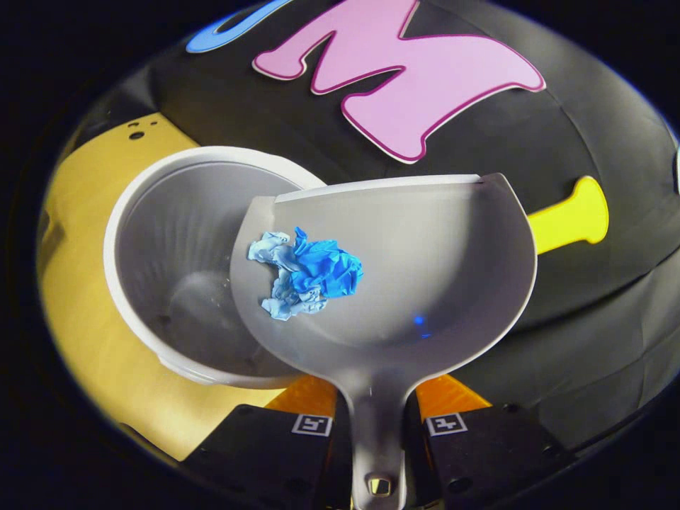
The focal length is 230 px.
**Question:** From the viewpoint of this shot, is the paper near x=307, y=272 under 100 millimetres away?
**Answer:** Nope

**Question:** Please tell me the depth of the dustpan near x=386, y=283 as seen from the camera.
**Answer:** Roughly 144 millimetres

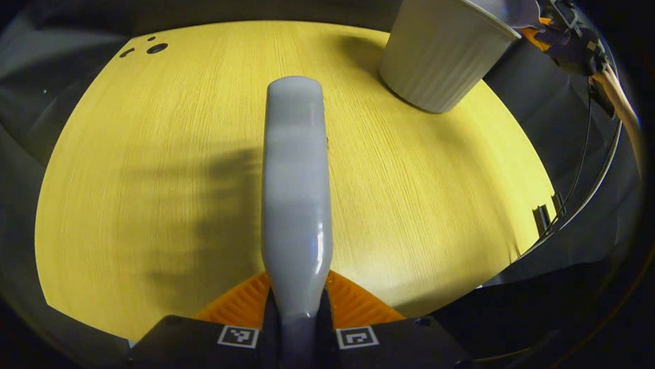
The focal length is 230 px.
**Question:** From the viewpoint of this shot, is the yellow desktop near x=144, y=192 under 100 millimetres away?
**Answer:** Nope

**Question:** Please tell me the depth of the small grey broom near x=297, y=178 as seen from the camera.
**Answer:** Roughly 112 millimetres

